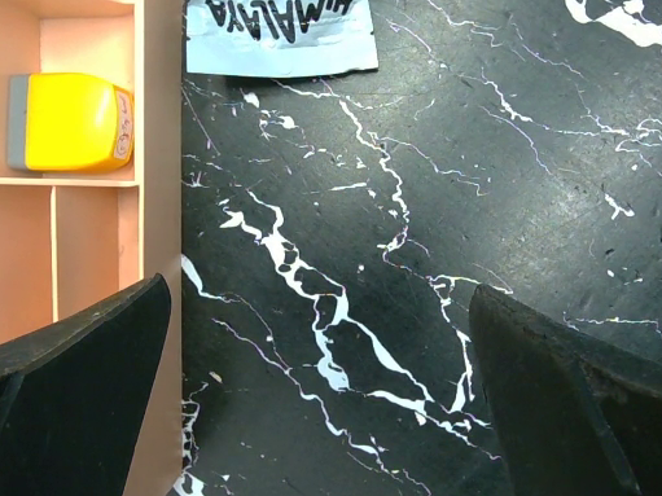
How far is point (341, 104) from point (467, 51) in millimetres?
65

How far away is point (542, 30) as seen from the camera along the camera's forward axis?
9.23 inches

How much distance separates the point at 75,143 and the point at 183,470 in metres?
0.184

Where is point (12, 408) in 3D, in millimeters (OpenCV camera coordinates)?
(-48, 24, 76)

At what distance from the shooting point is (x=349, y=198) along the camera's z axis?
0.254 metres

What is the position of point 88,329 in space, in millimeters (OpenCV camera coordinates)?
(-49, 16, 102)

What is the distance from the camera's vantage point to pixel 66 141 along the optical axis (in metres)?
0.214

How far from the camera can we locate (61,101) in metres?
0.214

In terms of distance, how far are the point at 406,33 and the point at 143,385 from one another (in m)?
0.198

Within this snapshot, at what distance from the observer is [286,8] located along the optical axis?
231 mm

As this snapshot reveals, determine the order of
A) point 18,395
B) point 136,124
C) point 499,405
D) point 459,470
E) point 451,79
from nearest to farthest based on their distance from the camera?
point 18,395 < point 499,405 < point 136,124 < point 451,79 < point 459,470

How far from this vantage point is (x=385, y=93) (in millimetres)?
246

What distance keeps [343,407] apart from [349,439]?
1.8 centimetres

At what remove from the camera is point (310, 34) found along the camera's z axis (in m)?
0.239

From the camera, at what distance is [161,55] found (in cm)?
23.4

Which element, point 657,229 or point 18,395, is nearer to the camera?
point 18,395

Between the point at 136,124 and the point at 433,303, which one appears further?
the point at 433,303

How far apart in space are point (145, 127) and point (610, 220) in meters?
0.219

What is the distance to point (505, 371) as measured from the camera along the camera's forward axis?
119 millimetres

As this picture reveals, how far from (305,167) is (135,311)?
0.147 metres

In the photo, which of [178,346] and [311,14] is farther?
[178,346]

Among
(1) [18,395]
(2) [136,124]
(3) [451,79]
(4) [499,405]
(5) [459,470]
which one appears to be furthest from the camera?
(5) [459,470]

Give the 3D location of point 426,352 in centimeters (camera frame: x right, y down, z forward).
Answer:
(4.8, 5.3, 25.8)
